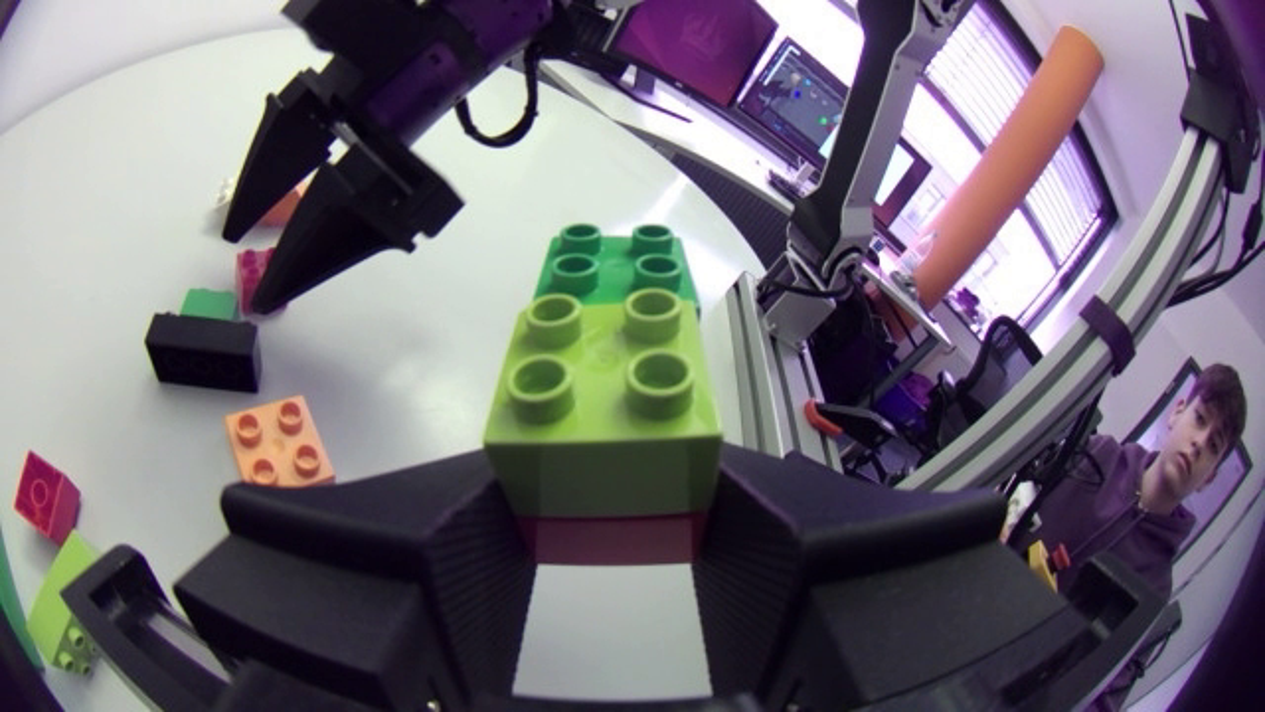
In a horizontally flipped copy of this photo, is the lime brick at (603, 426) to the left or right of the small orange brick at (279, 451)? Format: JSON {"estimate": "left"}
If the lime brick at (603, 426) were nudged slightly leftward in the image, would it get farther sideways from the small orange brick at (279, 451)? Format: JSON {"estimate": "no"}
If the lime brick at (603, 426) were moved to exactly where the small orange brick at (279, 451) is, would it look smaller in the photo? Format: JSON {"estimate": "yes"}
